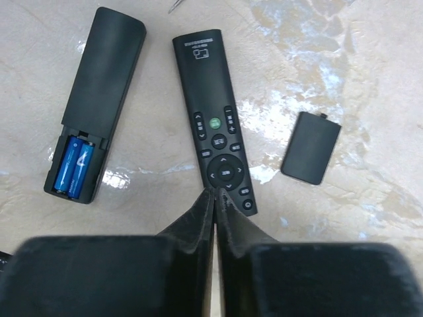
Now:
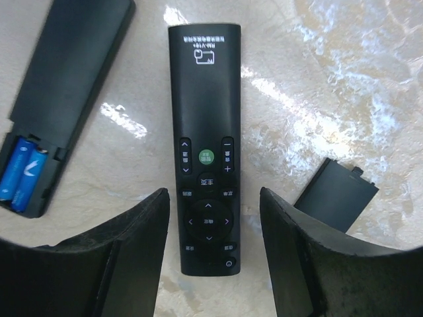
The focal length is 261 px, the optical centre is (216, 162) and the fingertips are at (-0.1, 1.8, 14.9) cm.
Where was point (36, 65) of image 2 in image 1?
[80, 79]
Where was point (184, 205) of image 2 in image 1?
[205, 163]
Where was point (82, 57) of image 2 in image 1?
[114, 69]
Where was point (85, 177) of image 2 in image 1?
[123, 162]
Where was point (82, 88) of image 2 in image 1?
[117, 90]
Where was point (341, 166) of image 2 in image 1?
[312, 114]
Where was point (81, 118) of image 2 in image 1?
[117, 114]
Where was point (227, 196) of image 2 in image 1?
[236, 149]
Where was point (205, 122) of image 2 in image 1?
[210, 98]
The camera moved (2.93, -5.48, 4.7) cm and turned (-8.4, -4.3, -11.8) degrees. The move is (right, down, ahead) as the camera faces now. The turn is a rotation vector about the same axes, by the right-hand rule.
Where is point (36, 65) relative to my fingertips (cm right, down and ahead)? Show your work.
In image 1: (80, 79)
Lens distortion: small
With the camera's turn undone = (80, 79) rotated by (8.4, 4.3, 11.8) degrees = (120, 13)
Disparity in x = 120 - 36 = 84 px
Pixels from centre = 120 - 216 = -96 px
Depth = (focal length × move right - pixels from centre × move ahead) / disparity = (261 × 2.93 - (-96) × 4.7) / 84 = (764.73 - (-451.2)) / 84 = 1215.93 / 84 = 14.5 cm
Right of the camera ≈ -10.2 cm
Down from the camera ≈ -5.5 cm
Offset = (right, down, depth) - fingertips = (-10.2, -5.5, 14.5) - (-0.1, 1.8, 14.9) = (-10.1, -7.3, -0.4) cm
Between the fingers? no
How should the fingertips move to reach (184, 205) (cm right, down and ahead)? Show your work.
In image 1: (205, 163)
Lens distortion: small
With the camera's turn undone = (205, 163) rotated by (8.4, 4.3, 11.8) degrees = (228, 124)
Disparity in y = 124 - 205 = -81 px
Pixels from centre = 124 - 162 = -38 px
Depth = (focal length × move down - pixels from centre × move ahead) / disparity = (261 × (-5.48) - (-38) × 4.7) / (-81) = (-1430.28 - (-178.6)) / (-81) = -1251.68 / (-81) = 15.5 cm
Right of the camera = (x - centre x) × depth / focal length = (184 - 216) × 15.5 / 261 = -1.9 cm
Down from the camera = (y - centre y) × depth / focal length = (205 - 162) × 15.5 / 261 = 2.6 cm
Offset = (right, down, depth) - fingertips = (-1.9, 2.6, 15.5) - (-0.1, 1.8, 14.9) = (-1.8, 0.8, 0.6) cm
Between the fingers? yes
